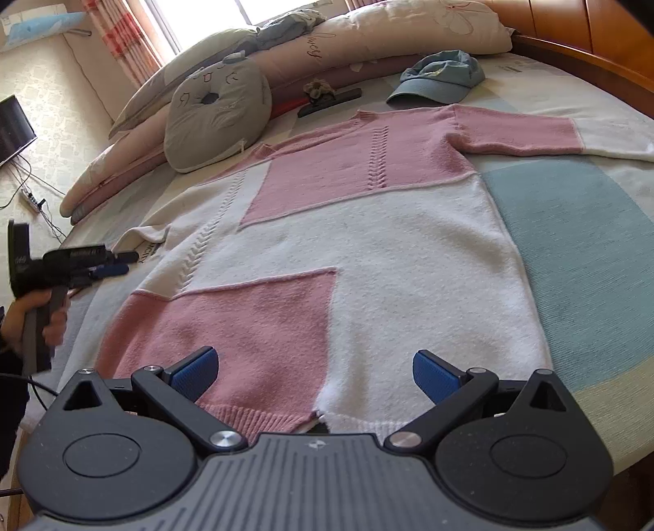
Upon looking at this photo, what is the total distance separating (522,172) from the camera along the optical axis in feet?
0.813

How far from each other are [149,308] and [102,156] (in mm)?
1040

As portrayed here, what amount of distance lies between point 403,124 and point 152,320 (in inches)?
17.11

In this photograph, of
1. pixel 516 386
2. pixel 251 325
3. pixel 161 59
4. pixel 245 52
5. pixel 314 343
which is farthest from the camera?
pixel 161 59

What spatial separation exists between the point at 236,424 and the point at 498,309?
7.46 inches

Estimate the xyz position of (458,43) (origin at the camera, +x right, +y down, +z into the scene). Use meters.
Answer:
(0.378, -0.633, 0.561)

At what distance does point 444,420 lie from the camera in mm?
63

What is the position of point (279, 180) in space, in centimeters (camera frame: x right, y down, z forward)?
(-5.4, -14.2, 41.8)

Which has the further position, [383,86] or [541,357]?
[383,86]

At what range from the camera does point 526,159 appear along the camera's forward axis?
0.852 ft

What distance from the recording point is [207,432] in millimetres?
59

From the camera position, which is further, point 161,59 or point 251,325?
point 161,59

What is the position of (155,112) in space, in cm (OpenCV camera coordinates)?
(-58.0, -60.0, 85.5)

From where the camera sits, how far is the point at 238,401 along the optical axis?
0.642ft

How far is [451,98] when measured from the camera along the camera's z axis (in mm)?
431

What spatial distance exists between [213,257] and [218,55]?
77.3cm

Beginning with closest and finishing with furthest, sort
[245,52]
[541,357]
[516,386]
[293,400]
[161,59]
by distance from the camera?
1. [516,386]
2. [541,357]
3. [293,400]
4. [245,52]
5. [161,59]

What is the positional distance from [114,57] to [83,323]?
277.0 cm

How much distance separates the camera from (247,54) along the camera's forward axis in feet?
2.295

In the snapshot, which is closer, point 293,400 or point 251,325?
point 293,400

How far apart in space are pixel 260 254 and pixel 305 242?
4.9cm

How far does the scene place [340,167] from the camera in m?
0.375

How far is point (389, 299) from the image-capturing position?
21.3 cm
